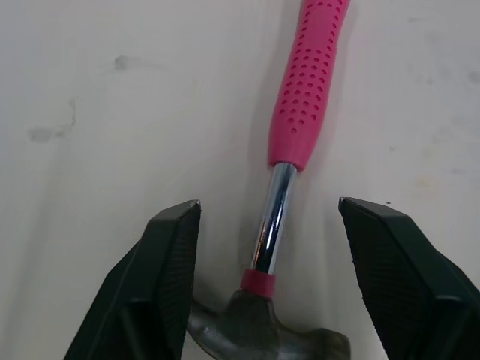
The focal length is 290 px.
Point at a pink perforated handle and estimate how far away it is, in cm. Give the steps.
Position in the image: (297, 121)
Edge pixels: (284, 76), (329, 87)
Size in pixels = sqrt((329 - 284)^2 + (87 - 76)^2) = 46 px
Physical size: about 2.0 cm
Distance = focal length * physical size / size in pixels = 290 * 2.0 / 46 = 12.6 cm
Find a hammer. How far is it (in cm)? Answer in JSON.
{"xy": [247, 330], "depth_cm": 9.0}
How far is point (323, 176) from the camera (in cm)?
12.0
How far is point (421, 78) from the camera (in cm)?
13.7
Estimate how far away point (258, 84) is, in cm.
13.7
